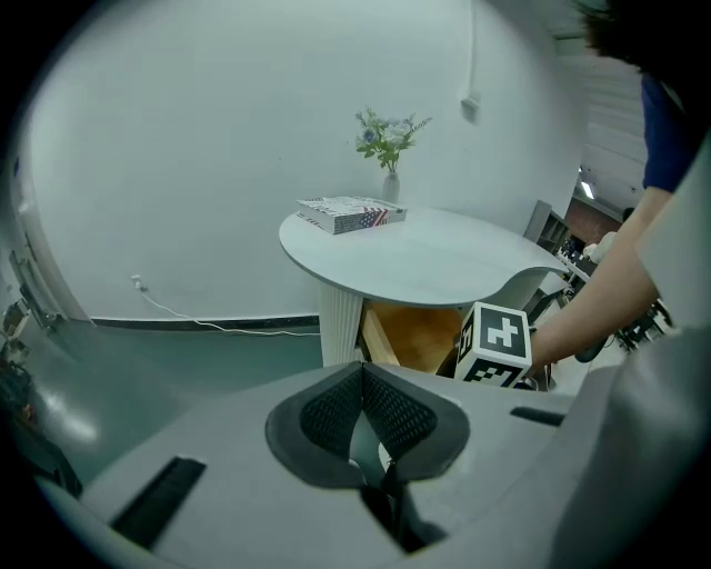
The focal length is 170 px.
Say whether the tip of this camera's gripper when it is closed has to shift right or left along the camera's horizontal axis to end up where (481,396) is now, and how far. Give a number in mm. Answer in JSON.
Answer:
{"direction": "right", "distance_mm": 43}

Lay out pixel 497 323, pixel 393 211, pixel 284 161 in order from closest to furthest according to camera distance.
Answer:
1. pixel 497 323
2. pixel 393 211
3. pixel 284 161

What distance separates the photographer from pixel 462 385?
0.062 metres

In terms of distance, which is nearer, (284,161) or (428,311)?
(428,311)

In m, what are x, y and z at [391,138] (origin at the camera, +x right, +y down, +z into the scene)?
(0.095, -0.395, 0.370)

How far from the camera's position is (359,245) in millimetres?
288

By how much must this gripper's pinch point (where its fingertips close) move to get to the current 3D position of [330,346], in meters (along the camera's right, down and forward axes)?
(-0.093, 0.152, 0.406)

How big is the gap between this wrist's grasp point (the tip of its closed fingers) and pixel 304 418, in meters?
0.065

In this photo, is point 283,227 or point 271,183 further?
point 271,183

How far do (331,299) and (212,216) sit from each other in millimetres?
634

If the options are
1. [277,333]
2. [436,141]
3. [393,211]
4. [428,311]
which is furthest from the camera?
[277,333]

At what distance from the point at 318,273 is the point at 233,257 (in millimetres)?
696

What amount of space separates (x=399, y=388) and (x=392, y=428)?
0.085 ft

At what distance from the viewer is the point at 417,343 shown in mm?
397

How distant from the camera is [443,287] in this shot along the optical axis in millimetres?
211

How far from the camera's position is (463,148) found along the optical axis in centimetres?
58.3

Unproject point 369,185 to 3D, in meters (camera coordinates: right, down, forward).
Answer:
(0.051, -0.398, 0.626)

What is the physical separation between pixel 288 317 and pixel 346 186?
773 mm

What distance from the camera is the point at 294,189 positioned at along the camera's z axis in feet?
1.877

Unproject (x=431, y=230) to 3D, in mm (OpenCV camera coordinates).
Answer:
(201, -140, 419)

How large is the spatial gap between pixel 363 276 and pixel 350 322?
19.0 centimetres

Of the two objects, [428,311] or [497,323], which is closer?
[497,323]

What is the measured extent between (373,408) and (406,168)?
788 mm

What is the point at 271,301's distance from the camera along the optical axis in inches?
34.06

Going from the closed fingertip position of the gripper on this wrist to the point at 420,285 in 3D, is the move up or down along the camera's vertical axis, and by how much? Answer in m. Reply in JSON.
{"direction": "up", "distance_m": 0.050}

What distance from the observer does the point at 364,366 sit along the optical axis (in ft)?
0.322

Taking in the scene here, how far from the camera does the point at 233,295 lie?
78.1cm
